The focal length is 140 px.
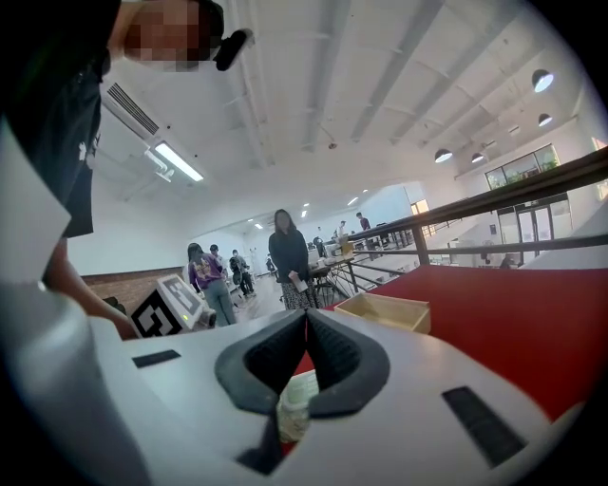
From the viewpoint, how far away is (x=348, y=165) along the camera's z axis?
156.10 inches

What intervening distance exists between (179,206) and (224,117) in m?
2.94

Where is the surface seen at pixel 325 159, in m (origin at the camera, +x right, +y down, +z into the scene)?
(0.567, -2.313, 3.889)

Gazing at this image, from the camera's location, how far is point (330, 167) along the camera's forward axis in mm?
3918

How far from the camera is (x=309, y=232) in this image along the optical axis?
509.6 cm

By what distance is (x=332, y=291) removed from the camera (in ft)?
9.54

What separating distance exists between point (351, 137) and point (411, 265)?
3925 mm

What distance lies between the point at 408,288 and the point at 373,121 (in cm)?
438.7

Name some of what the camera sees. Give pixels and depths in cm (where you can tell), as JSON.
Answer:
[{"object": "container", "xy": [386, 310], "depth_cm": 35.9}, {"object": "packet", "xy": [294, 407]}]

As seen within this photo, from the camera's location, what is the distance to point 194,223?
3.53 meters

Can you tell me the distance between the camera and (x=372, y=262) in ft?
12.36

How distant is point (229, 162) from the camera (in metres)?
3.11

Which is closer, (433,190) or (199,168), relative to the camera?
(199,168)

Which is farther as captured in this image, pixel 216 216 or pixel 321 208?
pixel 321 208

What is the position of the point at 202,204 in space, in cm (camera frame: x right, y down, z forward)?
(-299.4, -97.6, 356.0)

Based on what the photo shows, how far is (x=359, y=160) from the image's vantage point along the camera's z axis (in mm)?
3986

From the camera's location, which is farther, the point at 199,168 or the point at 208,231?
the point at 208,231

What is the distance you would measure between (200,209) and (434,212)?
4.81 m
